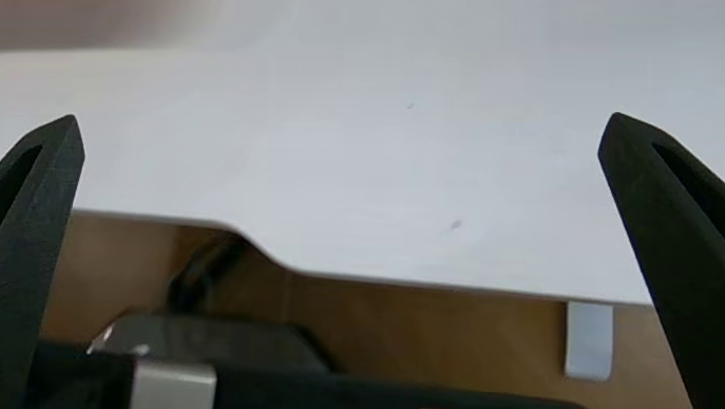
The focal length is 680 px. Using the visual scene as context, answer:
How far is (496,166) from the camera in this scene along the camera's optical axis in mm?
406

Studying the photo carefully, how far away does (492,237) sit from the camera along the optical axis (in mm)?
394

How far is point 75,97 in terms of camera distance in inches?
17.91

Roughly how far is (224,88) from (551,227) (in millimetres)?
220

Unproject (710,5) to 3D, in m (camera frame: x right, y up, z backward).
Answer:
(0.202, 0.117, -0.420)

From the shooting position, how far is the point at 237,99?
0.44 meters

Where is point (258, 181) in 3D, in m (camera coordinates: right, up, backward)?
(-0.066, 0.015, -0.420)

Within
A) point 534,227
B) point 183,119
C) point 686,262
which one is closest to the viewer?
point 686,262

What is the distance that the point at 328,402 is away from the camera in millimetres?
370

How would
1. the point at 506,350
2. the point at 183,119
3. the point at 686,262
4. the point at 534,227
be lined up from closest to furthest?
the point at 686,262 → the point at 534,227 → the point at 183,119 → the point at 506,350

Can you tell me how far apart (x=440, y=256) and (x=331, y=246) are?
0.204 feet

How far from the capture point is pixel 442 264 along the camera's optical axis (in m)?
0.39

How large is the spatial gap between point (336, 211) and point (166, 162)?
0.388ft

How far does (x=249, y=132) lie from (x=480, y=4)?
167 mm

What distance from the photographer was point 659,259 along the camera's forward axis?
114 mm

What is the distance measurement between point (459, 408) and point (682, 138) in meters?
0.19

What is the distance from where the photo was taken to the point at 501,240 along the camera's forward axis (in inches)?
15.48

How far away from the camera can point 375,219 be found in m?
0.40

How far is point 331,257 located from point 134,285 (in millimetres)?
698

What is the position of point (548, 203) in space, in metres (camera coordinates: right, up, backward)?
(0.102, 0.001, -0.396)

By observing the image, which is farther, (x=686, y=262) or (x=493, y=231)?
(x=493, y=231)

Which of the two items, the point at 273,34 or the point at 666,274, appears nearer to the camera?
the point at 666,274

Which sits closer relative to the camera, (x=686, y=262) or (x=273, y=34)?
(x=686, y=262)
